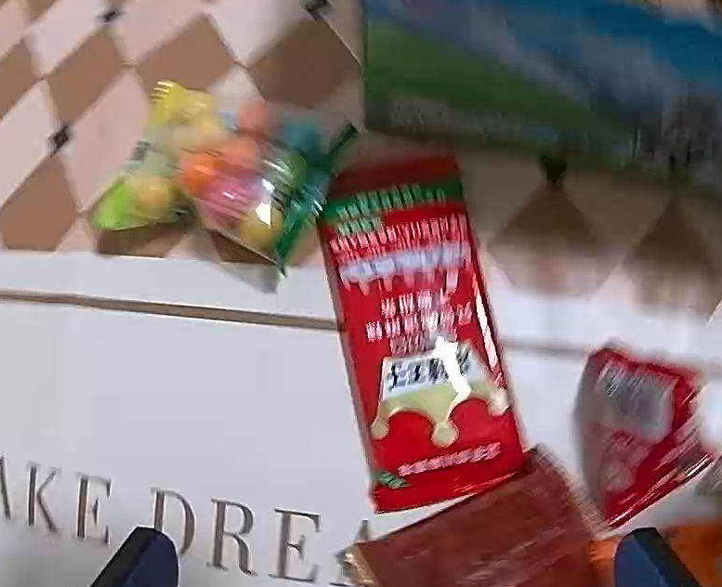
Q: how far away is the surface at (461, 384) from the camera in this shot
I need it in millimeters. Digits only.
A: 216
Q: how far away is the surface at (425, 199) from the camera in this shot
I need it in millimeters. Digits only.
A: 234
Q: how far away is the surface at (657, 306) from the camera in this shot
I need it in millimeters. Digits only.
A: 227
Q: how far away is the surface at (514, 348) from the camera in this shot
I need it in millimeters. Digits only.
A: 224
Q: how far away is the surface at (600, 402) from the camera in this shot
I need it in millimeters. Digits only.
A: 208
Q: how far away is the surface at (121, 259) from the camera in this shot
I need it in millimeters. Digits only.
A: 239
